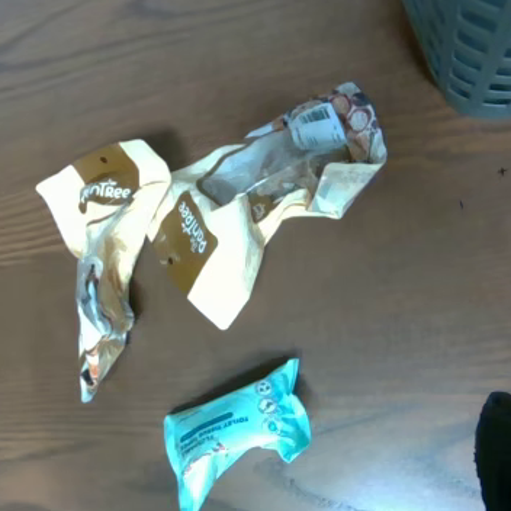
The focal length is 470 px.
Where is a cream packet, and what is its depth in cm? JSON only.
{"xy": [308, 161], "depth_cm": 35.8}
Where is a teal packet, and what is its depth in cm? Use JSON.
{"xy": [256, 417], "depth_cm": 33.7}
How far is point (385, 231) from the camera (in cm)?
37.6
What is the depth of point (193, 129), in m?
0.452
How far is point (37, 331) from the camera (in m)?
0.468
